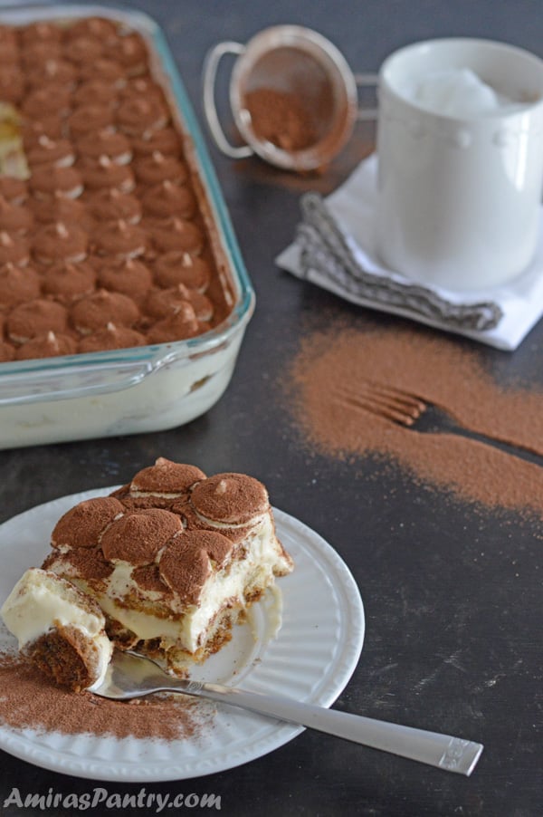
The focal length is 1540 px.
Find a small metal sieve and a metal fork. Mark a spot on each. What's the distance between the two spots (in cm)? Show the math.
Small metal sieve: at (298, 92), depth ≈ 92.9 cm
Metal fork: at (292, 712), depth ≈ 60.5 cm
Offset in the image plane ≈ 31.0 cm
Depth offset = 92.9 - 60.5 = 32.4 cm
Straight-line distance = √(offset in the image plane² + depth offset²) = √(31.0² + 32.4²) = 44.8 cm
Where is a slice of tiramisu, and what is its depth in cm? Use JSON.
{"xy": [172, 557], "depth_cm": 63.4}
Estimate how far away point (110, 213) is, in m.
0.818
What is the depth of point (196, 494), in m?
0.659
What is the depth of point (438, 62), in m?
0.839
